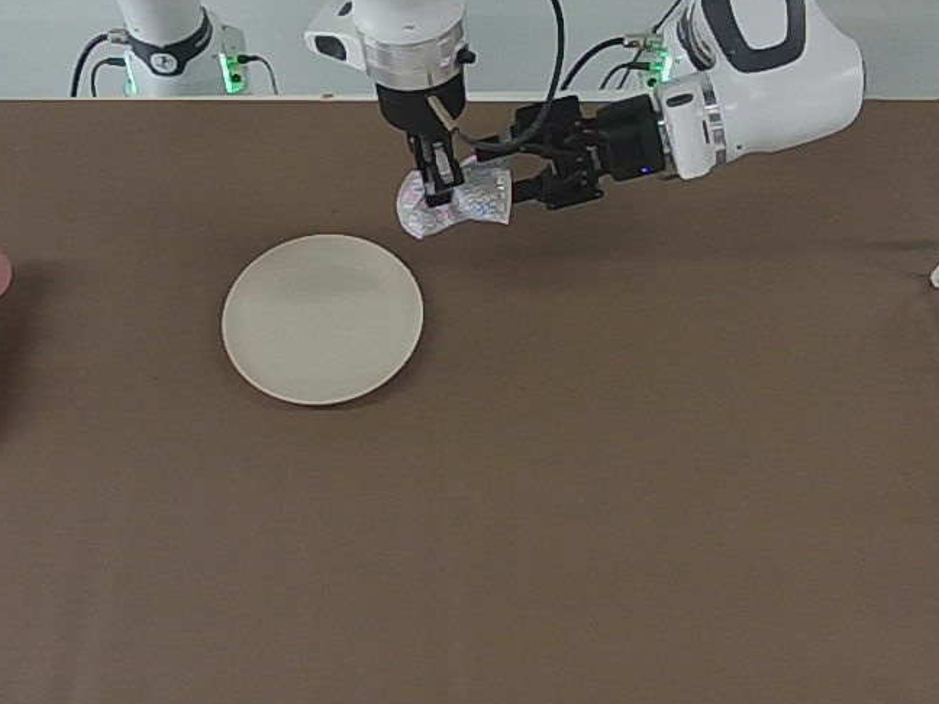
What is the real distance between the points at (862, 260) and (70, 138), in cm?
103.6
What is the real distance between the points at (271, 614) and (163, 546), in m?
0.131
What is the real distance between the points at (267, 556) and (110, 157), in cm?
59.2
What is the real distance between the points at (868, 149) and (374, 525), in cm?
82.9
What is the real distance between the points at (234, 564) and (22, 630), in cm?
19.8
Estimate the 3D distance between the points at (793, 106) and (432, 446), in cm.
48.8
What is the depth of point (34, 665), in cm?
81.1
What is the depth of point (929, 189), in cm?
117.2
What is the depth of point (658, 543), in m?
0.888
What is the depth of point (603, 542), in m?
0.889
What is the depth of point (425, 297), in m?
1.035
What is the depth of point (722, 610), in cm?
85.2
